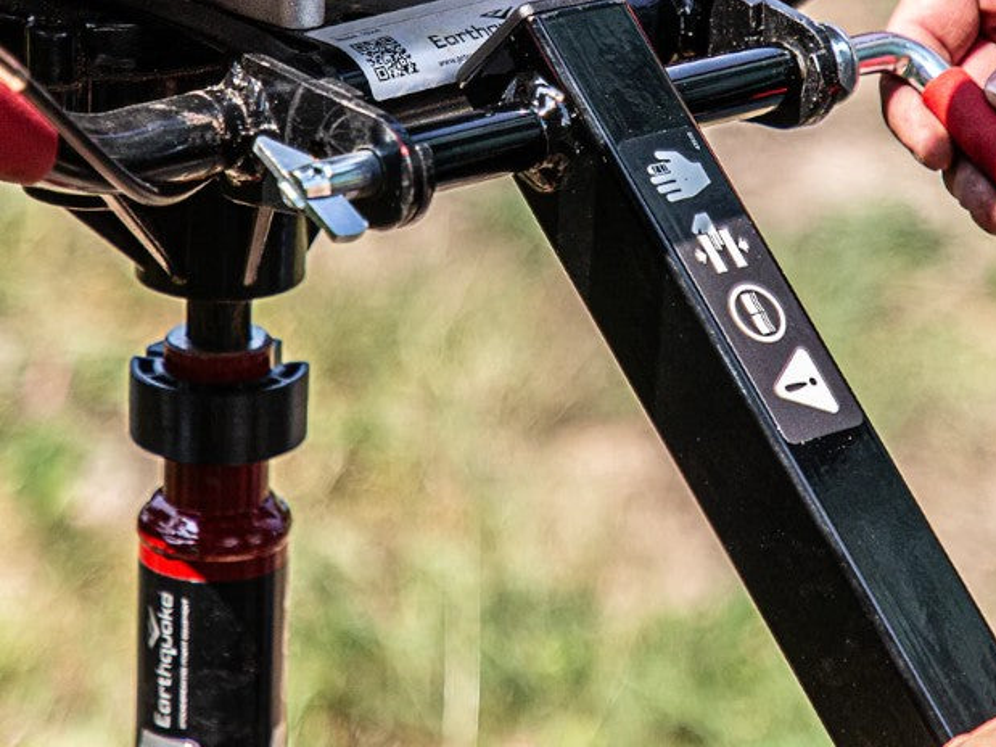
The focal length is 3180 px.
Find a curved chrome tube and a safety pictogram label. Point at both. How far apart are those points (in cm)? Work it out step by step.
Curved chrome tube: at (897, 58), depth ≈ 106.2 cm
Safety pictogram label: at (740, 285), depth ≈ 93.6 cm
Gap across the image ≈ 8.8 cm
Depth gap = 106.2 - 93.6 = 12.6 cm
Straight-line distance = sqrt(gap across the image^2 + depth gap^2) = sqrt(8.8^2 + 12.6^2) = 15.4 cm
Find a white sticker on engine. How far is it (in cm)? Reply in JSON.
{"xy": [428, 37], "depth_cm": 97.3}
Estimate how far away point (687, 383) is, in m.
0.932
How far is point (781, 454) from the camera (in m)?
0.917
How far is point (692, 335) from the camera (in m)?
0.928
